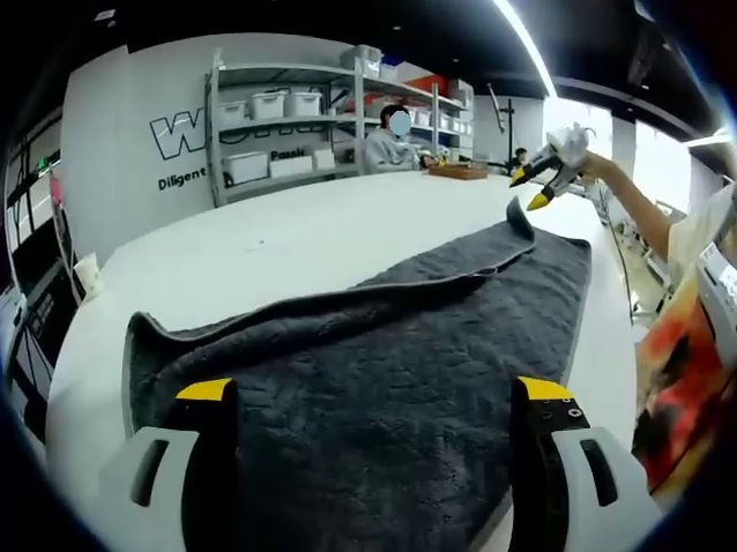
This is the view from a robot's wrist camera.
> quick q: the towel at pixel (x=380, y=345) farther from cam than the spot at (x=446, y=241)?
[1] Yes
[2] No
[2]
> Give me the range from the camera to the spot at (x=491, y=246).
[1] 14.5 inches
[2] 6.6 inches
[1]
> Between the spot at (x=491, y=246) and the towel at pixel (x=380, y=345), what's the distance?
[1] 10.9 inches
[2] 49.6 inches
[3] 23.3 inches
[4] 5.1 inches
[1]
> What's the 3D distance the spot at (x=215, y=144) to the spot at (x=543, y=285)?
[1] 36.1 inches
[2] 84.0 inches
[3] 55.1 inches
[2]
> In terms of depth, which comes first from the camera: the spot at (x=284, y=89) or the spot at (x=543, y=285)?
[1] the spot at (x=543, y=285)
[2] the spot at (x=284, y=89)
[1]
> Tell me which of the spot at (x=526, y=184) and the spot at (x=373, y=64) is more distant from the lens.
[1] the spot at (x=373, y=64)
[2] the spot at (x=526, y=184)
[1]
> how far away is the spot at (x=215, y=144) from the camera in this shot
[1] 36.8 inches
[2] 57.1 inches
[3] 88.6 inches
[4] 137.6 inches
[2]
